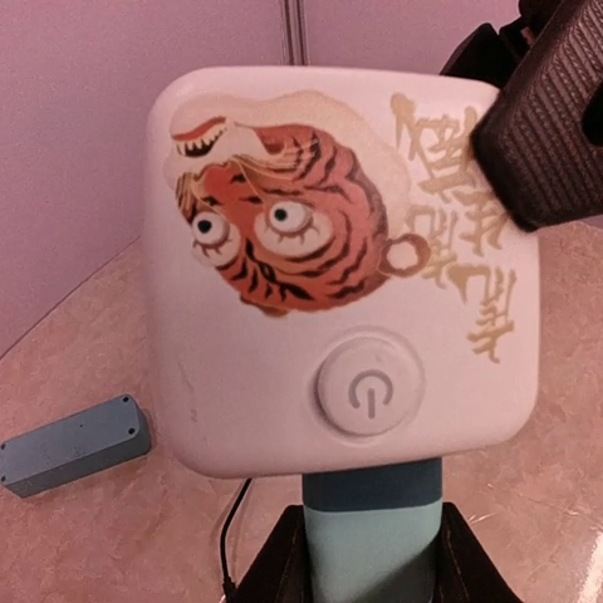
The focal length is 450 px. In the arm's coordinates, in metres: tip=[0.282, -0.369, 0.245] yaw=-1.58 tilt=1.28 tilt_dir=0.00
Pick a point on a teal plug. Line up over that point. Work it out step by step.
Teal plug: pixel (372, 528)
Going straight down, the gripper lands at: (368, 522)
Offset right in the image ≈ 0.001 m
Offset up in the image ≈ -0.009 m
Image right, in the arm's axes = (cos(yaw), sin(yaw)) = (cos(-1.58), sin(-1.58)) = (-0.009, -1.000)
Image up, in the arm's axes = (-sin(yaw), cos(yaw)) = (1.000, -0.009)
Move = offset right × image right + offset up × image up = 0.001 × (-0.009, -1.000) + (-0.009) × (1.000, -0.009) = (-0.009, -0.001) m
Goal = tip + move = (0.282, -0.369) + (-0.009, -0.001) = (0.273, -0.370) m
Length of the move = √((-0.009)² + (-0.001)²) = 0.009 m
Lined up before the move (within 0.02 m)? 0.009 < 0.02, so yes
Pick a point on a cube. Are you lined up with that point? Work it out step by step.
Cube: pixel (337, 264)
Going straight down, the gripper lands at: (368, 522)
Offset right in the image ≈ -0.003 m
Offset up in the image ≈ 0.008 m
Image right, in the arm's axes = (cos(yaw), sin(yaw)) = (cos(-1.58), sin(-1.58)) = (-0.009, -1.000)
Image up, in the arm's axes = (-sin(yaw), cos(yaw)) = (1.000, -0.009)
Move = offset right × image right + offset up × image up = -0.003 × (-0.009, -1.000) + 0.008 × (1.000, -0.009) = (0.008, 0.003) m
Goal = tip + move = (0.282, -0.369) + (0.008, 0.003) = (0.290, -0.366) m
Length of the move = √(0.008² + 0.003²) = 0.009 m
Lined up (within 0.02 m)? 0.009 < 0.02, so yes
